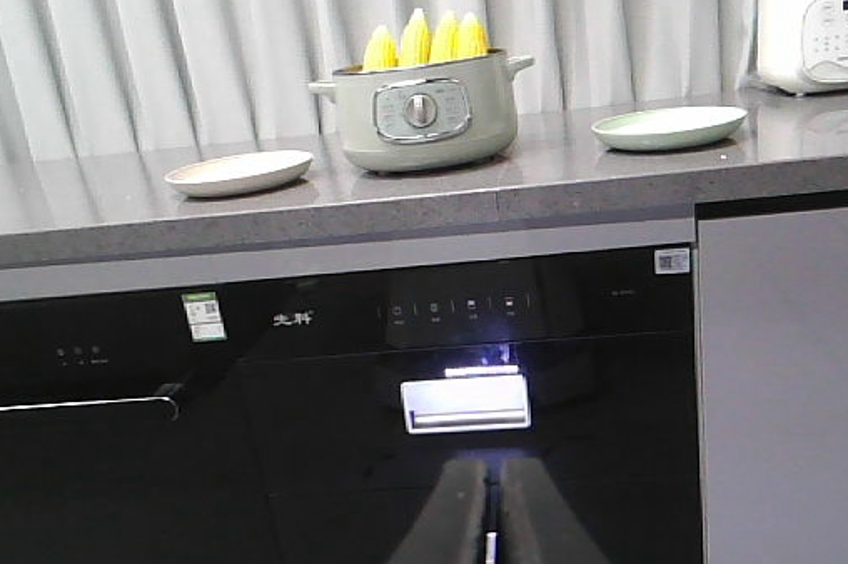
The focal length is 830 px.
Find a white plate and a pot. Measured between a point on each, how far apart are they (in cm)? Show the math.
White plate: at (234, 181), depth: about 105.4 cm
Pot: at (441, 114), depth: about 101.9 cm
Offset across the image: about 27.5 cm
Depth offset = 105.4 - 101.9 = 3.5 cm
Total distance = sqrt(offset across the image^2 + depth offset^2) = sqrt(27.5^2 + 3.5^2) = 27.7 cm
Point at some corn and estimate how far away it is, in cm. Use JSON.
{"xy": [386, 52], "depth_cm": 115.6}
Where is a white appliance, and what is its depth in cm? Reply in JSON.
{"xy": [832, 19], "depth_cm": 124.4}
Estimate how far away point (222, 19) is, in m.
1.539
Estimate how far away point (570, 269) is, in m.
0.991
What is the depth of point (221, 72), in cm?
157.0
